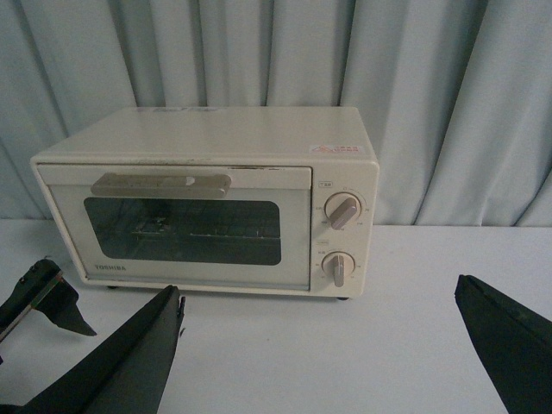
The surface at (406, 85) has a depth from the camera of 0.465 m.
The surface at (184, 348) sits 0.391 m from the camera.
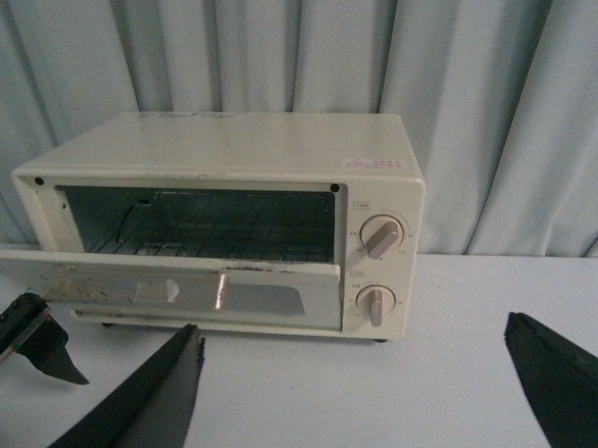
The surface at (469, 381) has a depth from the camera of 0.400 m.
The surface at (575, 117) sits 0.462 m from the camera.
